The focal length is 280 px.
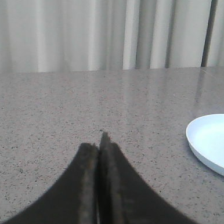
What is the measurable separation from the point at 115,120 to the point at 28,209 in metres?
0.46

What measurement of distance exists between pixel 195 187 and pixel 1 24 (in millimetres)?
612

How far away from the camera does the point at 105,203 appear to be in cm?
9.3

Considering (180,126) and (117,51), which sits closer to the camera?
(180,126)

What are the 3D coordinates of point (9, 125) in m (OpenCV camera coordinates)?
(-0.181, 0.024, 0.499)

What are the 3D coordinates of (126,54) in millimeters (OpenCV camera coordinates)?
(42, -164, 810)

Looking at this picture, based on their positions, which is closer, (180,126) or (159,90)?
(180,126)

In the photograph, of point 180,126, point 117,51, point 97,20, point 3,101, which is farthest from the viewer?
point 117,51

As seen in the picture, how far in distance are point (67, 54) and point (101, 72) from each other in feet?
0.37

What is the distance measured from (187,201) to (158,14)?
57.2 cm

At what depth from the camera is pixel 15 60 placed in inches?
30.24

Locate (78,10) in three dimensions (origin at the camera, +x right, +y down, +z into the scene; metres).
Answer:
(-0.088, -0.270, 0.742)

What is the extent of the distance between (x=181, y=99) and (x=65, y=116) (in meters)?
0.26

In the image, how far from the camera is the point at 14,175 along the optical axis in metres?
0.38

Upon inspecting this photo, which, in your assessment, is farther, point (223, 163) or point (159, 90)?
point (159, 90)

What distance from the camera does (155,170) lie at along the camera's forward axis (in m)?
0.40

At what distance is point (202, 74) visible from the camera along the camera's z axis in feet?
2.63

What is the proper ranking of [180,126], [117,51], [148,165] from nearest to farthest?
[148,165] < [180,126] < [117,51]

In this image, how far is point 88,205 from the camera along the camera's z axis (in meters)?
0.07

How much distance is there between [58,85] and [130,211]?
2.086 ft

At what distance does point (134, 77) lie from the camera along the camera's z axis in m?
0.76

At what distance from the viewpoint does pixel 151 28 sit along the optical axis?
2.640 ft

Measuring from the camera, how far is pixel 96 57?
2.590 feet
